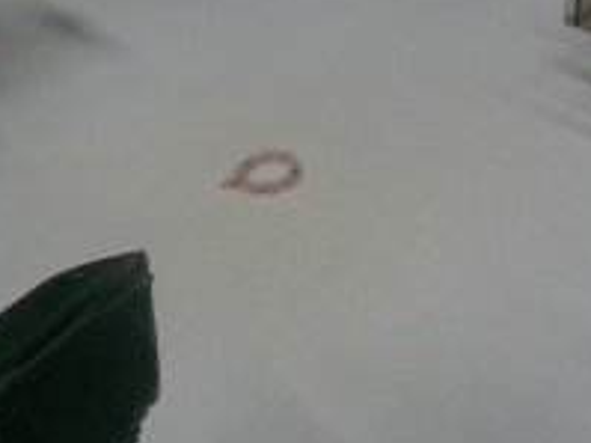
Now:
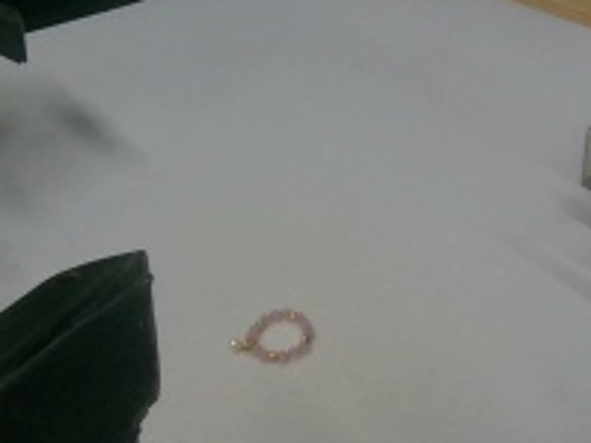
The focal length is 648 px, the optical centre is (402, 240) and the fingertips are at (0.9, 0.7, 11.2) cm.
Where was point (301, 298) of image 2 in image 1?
[286, 142]
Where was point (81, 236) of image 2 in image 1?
[67, 113]
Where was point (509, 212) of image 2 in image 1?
[494, 69]
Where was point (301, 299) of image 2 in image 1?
[287, 142]
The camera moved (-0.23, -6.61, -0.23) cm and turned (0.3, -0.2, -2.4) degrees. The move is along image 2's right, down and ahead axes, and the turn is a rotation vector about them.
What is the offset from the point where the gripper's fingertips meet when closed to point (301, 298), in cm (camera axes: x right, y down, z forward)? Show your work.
Same point in image 1: (286, 142)
Lens distortion: small
With the camera's turn undone = (286, 142) rotated by (-0.3, 0.2, 2.4) degrees = (293, 141)
Shift in y = 141 - 298 = -157 px
Pixels from centre = 141 - 240 = -99 px
Depth = (focal length * move down - pixels from centre * move ahead) / shift = (648 * (-6.61) - (-99) * (-0.23)) / (-157) = (-4283.28 - 22.77) / (-157) = -4306.05 / (-157) = 27.4 cm
Right of the camera = (x - centre x) * depth / focal length = (301 - 402) * 27.4 / 648 = -4.3 cm
Down from the camera = (y - centre y) * depth / focal length = (298 - 240) * 27.4 / 648 = 2.5 cm
Offset = (right, down, depth) - fingertips = (-4.3, 2.5, 27.4) - (0.9, 0.7, 11.2) = (-5.2, 1.8, 16.2) cm
Is that point where the fingertips would close? no
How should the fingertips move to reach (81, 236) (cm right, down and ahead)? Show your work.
Same point in image 1: (67, 113)
Lens distortion: small
With the camera's turn undone = (67, 113) rotated by (-0.3, 0.2, 2.4) degrees = (76, 103)
Shift in y = 103 - 236 = -133 px
Pixels from centre = 103 - 240 = -137 px
Depth = (focal length * move down - pixels from centre * move ahead) / shift = (648 * (-6.61) - (-137) * (-0.23)) / (-133) = (-4283.28 - 31.51) / (-133) = -4314.79 / (-133) = 32.4 cm
Right of the camera = (x - centre x) * depth / focal length = (81 - 402) * 32.4 / 648 = -16.1 cm
Down from the camera = (y - centre y) * depth / focal length = (236 - 240) * 32.4 / 648 = -0.2 cm
Offset = (right, down, depth) - fingertips = (-16.1, -0.2, 32.4) - (0.9, 0.7, 11.2) = (-17.0, -0.9, 21.2) cm
Is that point where the fingertips would close? no
